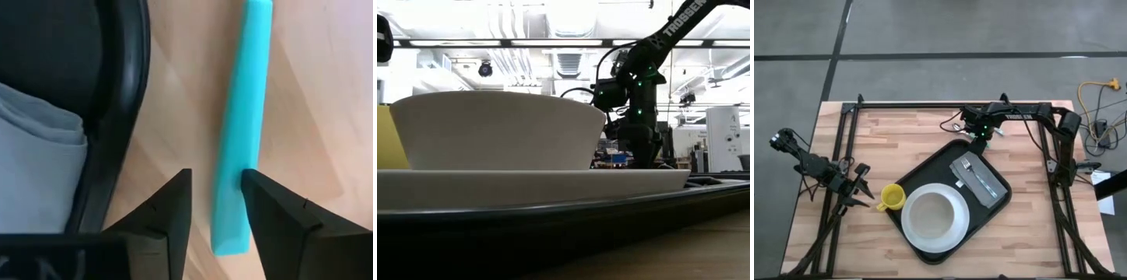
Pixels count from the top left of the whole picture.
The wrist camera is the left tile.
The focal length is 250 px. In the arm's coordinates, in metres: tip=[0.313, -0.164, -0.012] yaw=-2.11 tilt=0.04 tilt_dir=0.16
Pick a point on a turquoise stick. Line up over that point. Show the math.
Turquoise stick: pixel (241, 117)
Going straight down, the gripper lands at: (224, 182)
Gap right in the image ~ 0.005 m
Gap up in the image ~ 0.030 m
Image right, in the arm's axes = (cos(yaw), sin(yaw)) = (cos(-2.11), sin(-2.11)) = (-0.513, -0.858)
Image up, in the arm's axes = (-sin(yaw), cos(yaw)) = (0.858, -0.513)
Move = gap right * image right + gap up * image up = 0.005 * (-0.513, -0.858) + 0.030 * (0.858, -0.513) = (0.023, -0.020) m
New position = tip + move = (0.313, -0.164) + (0.023, -0.020) = (0.336, -0.184) m
Length of the move = sqrt(0.023**2 + (-0.020)**2) = 0.030 m
Lined up before moving (within 0.02 m)? 0.030 >= 0.02, so no
